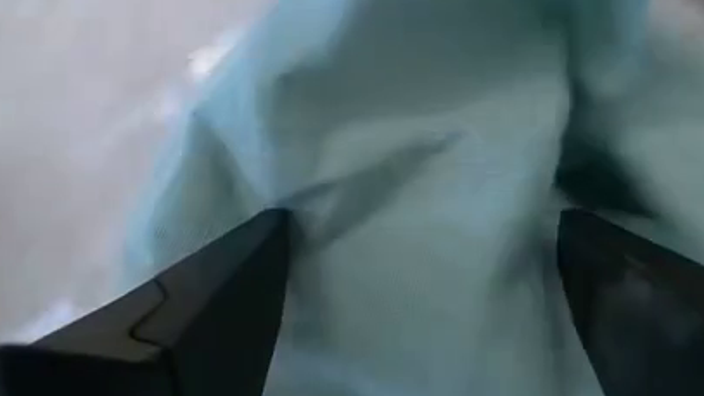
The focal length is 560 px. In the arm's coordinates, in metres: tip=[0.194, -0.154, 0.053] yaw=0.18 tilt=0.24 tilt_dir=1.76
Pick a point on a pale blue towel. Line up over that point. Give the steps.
Pale blue towel: pixel (428, 172)
Spot straight below the gripper: (431, 237)
Error right in the picture: about -0.001 m
Error up in the picture: about 0.013 m
Picture right, in the arm's axes = (cos(yaw), sin(yaw)) = (cos(0.18), sin(0.18)) = (0.984, 0.179)
Picture up, in the arm's axes = (-sin(yaw), cos(yaw)) = (-0.179, 0.984)
Move = error right * picture right + error up * picture up = -0.001 * (0.984, 0.179) + 0.013 * (-0.179, 0.984) = (-0.003, 0.013) m
Goal = tip + move = (0.194, -0.154) + (-0.003, 0.013) = (0.191, -0.141) m
Distance to move = sqrt((-0.003)^2 + 0.013^2) = 0.013 m
Lined up already (within 0.02 m)? 0.013 < 0.02, so yes
